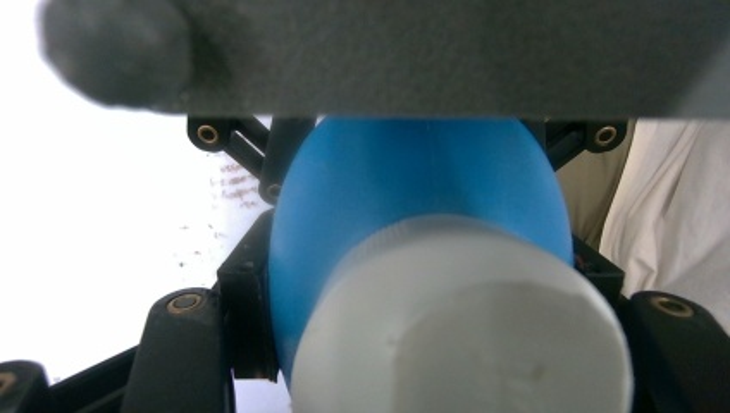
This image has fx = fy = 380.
Distance of point (x=176, y=329) from camera < 10 cm? (yes/no)
Yes.
How far is point (x=677, y=176) from where the picture was taken (cm)? Just the number.
37.3
Camera distance of the white cap at pixel (x=460, y=324) (cm)? Just the number.
5.6
how far away is point (x=209, y=210) from the camera in this shot
Report lengths in cm. Just the number.
31.4
what is distance of point (x=129, y=253) to the camera
Report lengths in cm. Just the number.
31.5
At what distance from the camera does point (x=0, y=284) appear (cm)? Just the number.
31.3
What's the as-the-crow-flies distance from point (x=129, y=253) to the white cap at pixel (x=460, y=324) (cm)? Just the number.
33.6
From this vantage point, how far off is point (x=98, y=302) (cm)? Just the number.
31.6
